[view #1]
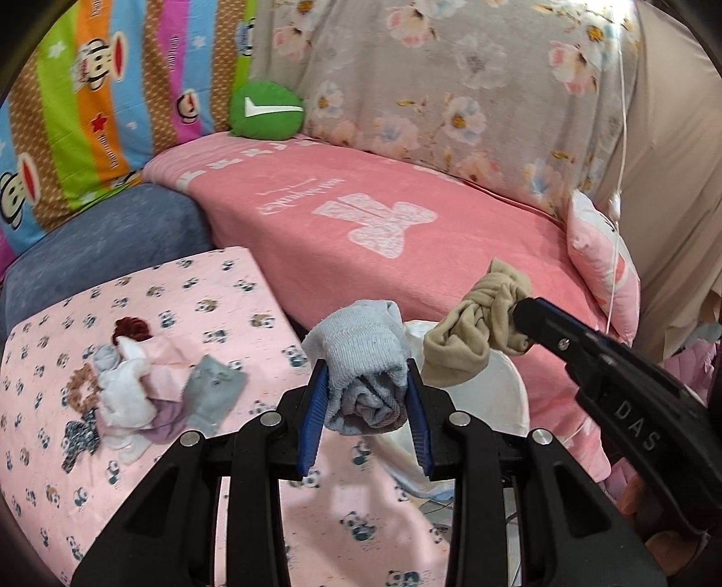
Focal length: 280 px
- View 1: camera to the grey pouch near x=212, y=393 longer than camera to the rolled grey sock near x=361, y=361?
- yes
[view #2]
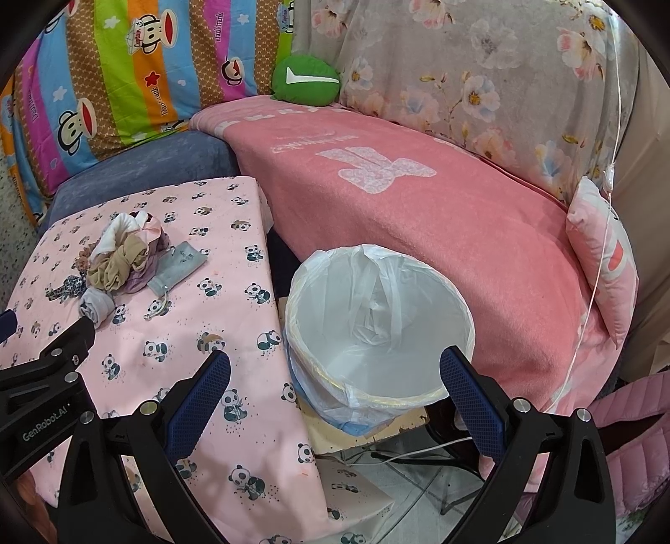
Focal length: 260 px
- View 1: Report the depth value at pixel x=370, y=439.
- approx. 28.3 cm
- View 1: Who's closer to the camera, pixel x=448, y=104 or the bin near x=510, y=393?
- the bin near x=510, y=393
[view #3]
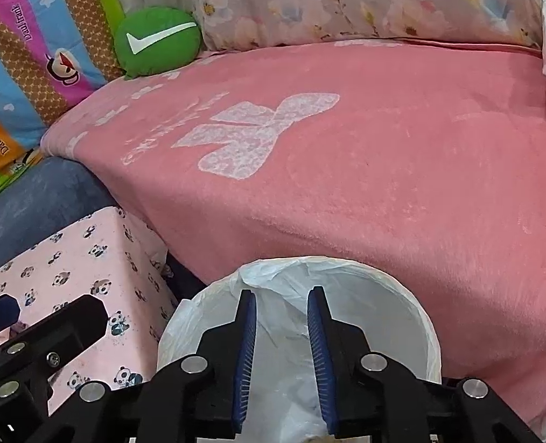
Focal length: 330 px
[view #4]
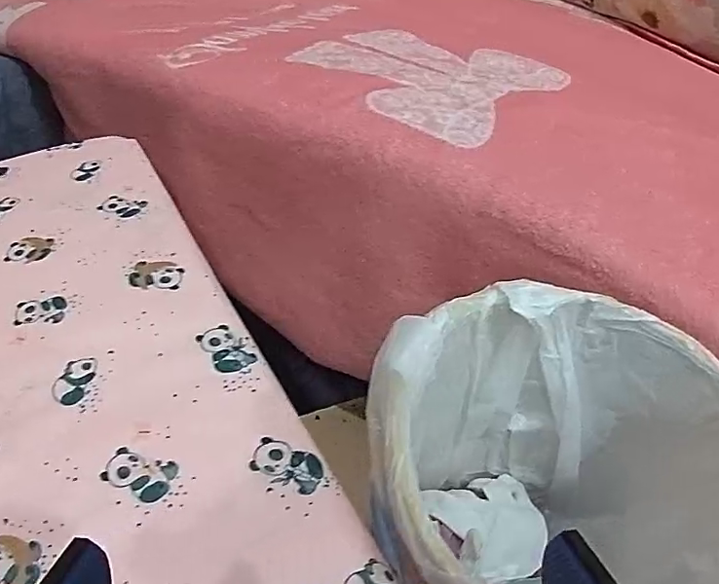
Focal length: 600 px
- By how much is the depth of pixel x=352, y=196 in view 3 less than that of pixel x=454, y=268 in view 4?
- 8.3 cm
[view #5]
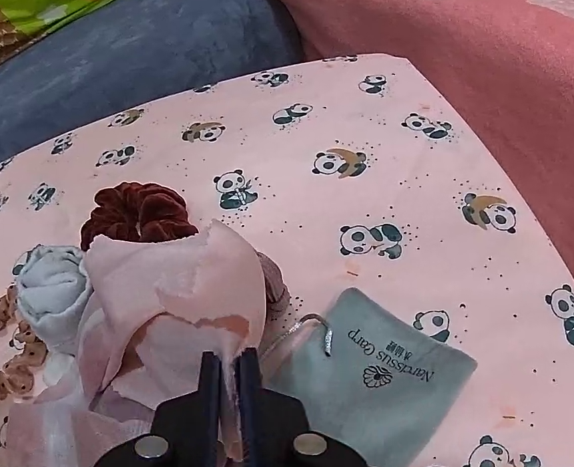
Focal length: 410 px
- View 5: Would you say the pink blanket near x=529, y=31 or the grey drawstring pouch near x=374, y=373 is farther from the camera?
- the pink blanket
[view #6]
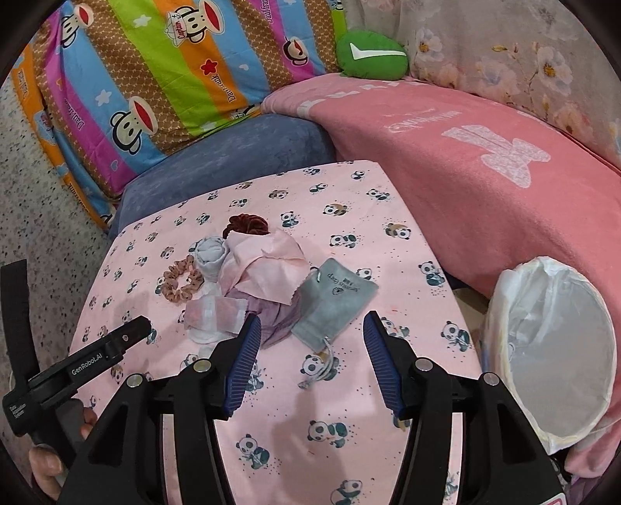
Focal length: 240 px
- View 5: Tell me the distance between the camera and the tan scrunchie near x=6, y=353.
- approx. 20.7 cm
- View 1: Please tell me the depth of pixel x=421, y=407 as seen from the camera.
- approx. 8.4 cm
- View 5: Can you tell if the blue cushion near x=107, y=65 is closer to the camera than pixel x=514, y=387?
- no
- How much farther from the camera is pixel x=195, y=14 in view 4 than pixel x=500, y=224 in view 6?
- 34.1 cm
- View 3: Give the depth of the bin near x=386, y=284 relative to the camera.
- approx. 29.1 cm
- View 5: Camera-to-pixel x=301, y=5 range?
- approx. 52.4 cm
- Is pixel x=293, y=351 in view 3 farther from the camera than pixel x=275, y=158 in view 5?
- yes
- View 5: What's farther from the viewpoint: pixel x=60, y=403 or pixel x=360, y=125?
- pixel x=360, y=125
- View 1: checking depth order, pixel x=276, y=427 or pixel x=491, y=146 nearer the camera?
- pixel x=276, y=427
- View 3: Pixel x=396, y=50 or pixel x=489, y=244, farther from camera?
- pixel x=396, y=50
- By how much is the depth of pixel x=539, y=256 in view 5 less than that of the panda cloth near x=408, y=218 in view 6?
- 11.8 cm
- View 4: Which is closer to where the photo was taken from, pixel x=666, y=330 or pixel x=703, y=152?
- pixel x=666, y=330
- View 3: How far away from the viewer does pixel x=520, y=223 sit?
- approx. 26.2 cm
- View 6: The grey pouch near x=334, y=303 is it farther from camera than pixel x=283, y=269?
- yes
